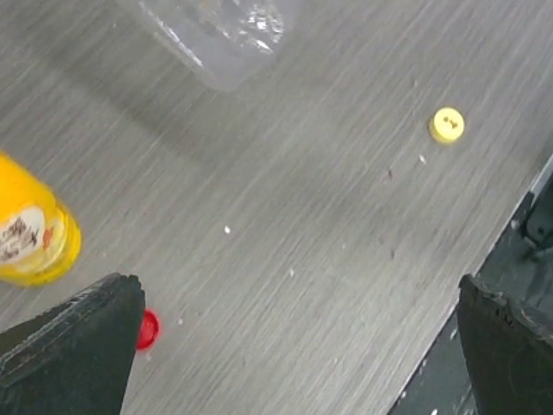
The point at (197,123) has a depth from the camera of 462 millimetres.
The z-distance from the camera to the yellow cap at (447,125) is 485 millimetres.
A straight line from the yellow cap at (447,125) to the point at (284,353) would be 248 millimetres long.
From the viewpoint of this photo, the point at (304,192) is 459 millimetres away.
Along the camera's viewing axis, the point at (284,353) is 420 millimetres out.
